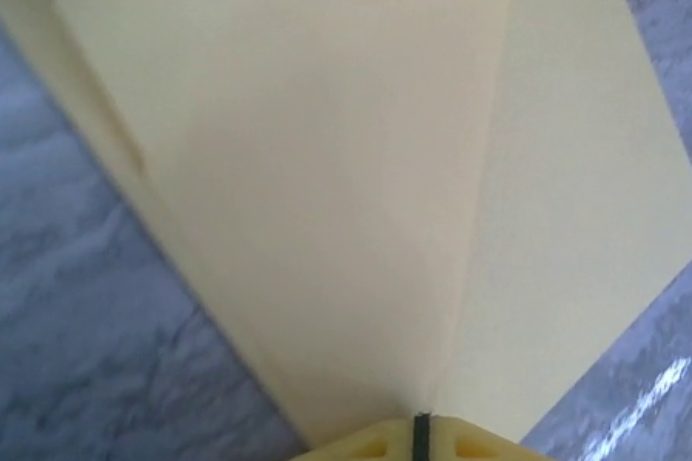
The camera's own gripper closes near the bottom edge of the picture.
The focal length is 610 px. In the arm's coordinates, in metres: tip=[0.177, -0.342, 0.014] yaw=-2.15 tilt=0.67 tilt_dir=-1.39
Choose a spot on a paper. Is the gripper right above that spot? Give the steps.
Paper: pixel (356, 87)
Where the gripper would land: (408, 448)
Offset right in the image ≈ -0.009 m
Offset up in the image ≈ 0.056 m
Image right, in the arm's axes = (cos(yaw), sin(yaw)) = (cos(-2.15), sin(-2.15)) = (-0.547, -0.837)
Image up, in the arm's axes = (-sin(yaw), cos(yaw)) = (0.837, -0.547)
Move = offset right * image right + offset up * image up = -0.009 * (-0.547, -0.837) + 0.056 * (0.837, -0.547) = (0.052, -0.023) m
Target = tip + move = (0.177, -0.342) + (0.052, -0.023) = (0.229, -0.365) m
Length of the move = sqrt(0.052^2 + (-0.023)^2) = 0.057 m
Lined up (within 0.02 m)? 0.057 >= 0.02, so no
